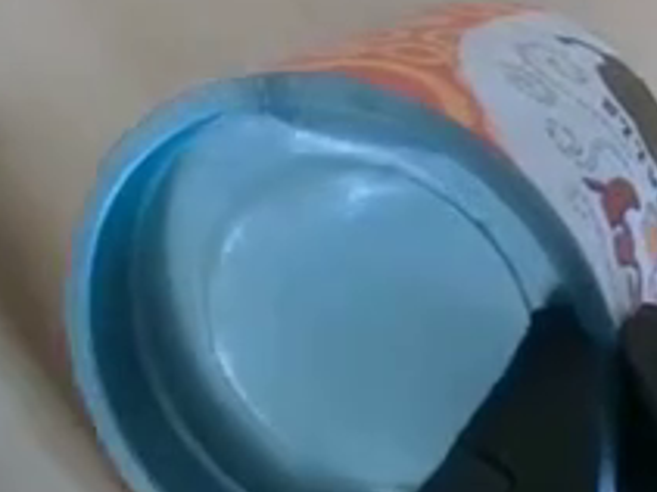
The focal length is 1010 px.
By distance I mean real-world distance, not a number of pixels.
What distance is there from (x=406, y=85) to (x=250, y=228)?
33mm

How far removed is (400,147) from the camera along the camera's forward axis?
0.367 ft

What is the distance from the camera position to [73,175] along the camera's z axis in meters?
0.303

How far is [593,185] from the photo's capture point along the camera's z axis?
107 mm

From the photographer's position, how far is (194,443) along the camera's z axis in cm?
13.5

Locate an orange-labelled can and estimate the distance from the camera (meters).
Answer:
(340, 331), 0.129 meters

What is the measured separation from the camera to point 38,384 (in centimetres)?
28.4

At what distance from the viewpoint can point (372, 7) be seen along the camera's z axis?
26.3 centimetres

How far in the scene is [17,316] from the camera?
32.5 cm

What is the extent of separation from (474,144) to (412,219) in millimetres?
21

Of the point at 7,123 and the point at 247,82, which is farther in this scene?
the point at 7,123

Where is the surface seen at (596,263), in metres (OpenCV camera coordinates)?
(0.027, 0.002, 0.099)

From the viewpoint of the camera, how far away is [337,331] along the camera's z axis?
0.129m

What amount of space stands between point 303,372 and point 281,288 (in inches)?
0.45

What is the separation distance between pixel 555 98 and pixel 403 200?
2.2 centimetres

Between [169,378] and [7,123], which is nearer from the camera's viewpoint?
[169,378]

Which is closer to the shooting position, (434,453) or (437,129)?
(437,129)

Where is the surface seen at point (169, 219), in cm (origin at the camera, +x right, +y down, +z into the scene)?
(-1.9, -0.3, 12.8)
